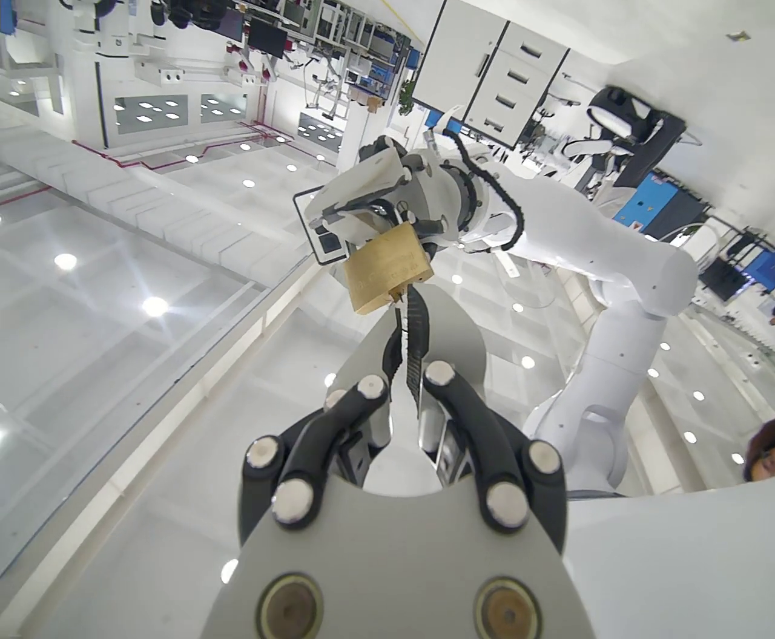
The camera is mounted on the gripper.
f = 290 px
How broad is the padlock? Just about 4.5 cm.
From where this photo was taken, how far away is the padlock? 14.7 cm.
